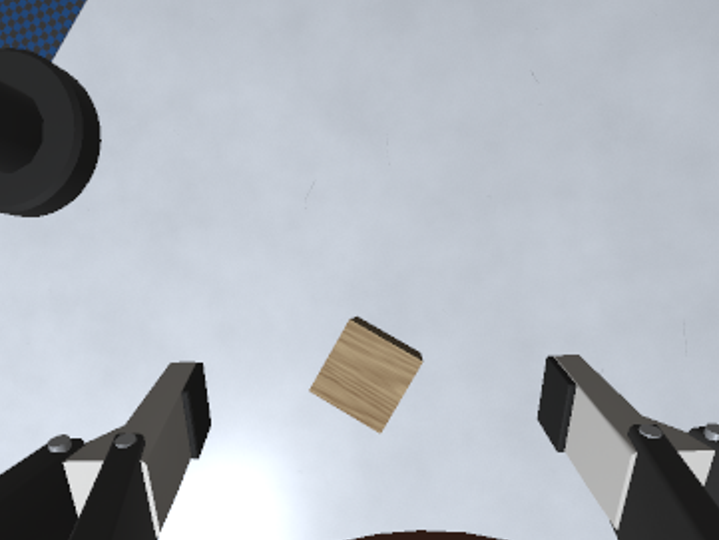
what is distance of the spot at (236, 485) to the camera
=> 28.4 cm
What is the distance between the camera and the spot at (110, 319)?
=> 29.6 cm
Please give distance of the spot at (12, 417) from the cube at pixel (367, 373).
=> 22.1 cm
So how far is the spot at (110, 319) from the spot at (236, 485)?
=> 11.9 cm
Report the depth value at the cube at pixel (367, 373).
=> 24.2 cm
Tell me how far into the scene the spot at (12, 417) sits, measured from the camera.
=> 29.8 cm
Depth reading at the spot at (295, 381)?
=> 28.4 cm
